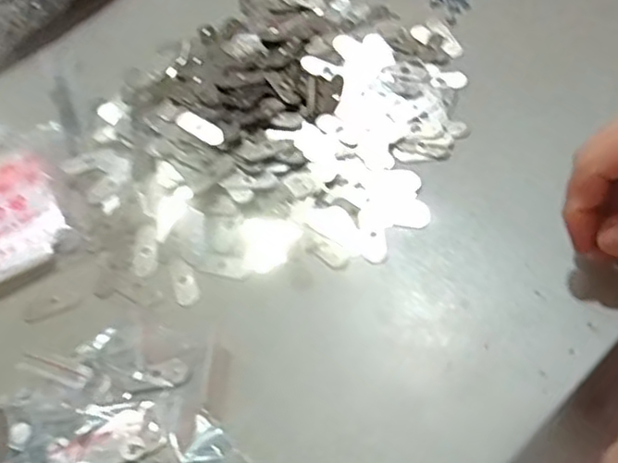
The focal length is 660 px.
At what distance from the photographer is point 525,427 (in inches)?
11.63

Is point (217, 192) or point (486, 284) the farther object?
point (217, 192)

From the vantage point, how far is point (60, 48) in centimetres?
50.6

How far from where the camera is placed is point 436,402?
31.0 cm

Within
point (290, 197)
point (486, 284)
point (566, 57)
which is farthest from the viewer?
point (566, 57)

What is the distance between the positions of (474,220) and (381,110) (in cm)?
9.9

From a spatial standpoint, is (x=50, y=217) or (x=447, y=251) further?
(x=50, y=217)

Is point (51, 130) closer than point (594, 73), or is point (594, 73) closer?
point (594, 73)

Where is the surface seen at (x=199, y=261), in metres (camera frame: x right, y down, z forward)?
(-0.059, 0.016, 0.382)

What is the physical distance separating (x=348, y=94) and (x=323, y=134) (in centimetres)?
3.8

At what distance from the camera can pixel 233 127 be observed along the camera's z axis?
16.13 inches

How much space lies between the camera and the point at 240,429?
321 millimetres

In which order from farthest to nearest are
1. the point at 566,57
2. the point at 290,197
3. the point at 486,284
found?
1. the point at 566,57
2. the point at 290,197
3. the point at 486,284

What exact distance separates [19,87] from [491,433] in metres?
0.395

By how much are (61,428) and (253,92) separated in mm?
216

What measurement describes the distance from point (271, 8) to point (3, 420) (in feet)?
1.073

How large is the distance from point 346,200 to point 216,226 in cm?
7.5

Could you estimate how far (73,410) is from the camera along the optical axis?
34.0 cm

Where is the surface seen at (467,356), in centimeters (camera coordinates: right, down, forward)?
(7.8, 6.1, 32.0)

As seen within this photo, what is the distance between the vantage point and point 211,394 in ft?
1.098

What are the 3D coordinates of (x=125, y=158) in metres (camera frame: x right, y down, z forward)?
(-0.113, -0.047, 0.429)

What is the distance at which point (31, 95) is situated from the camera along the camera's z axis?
482 mm

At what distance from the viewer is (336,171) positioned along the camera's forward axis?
15.48 inches
